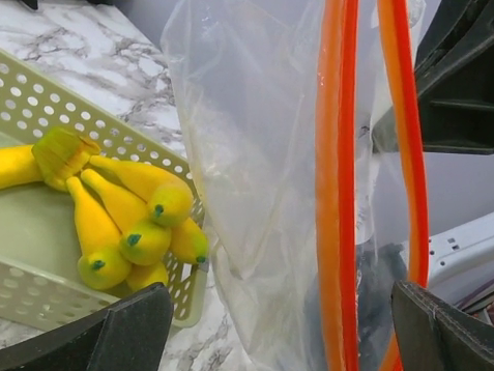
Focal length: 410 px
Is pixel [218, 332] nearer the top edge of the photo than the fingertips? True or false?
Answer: False
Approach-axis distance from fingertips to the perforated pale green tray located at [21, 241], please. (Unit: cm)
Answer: About 14.4 cm
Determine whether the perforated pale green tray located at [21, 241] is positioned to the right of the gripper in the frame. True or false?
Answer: False
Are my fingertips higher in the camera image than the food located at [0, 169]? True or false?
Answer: False
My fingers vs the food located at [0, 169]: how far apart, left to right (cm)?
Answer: 24.5 cm to the left
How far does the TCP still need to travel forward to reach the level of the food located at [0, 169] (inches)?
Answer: About 7.3 in
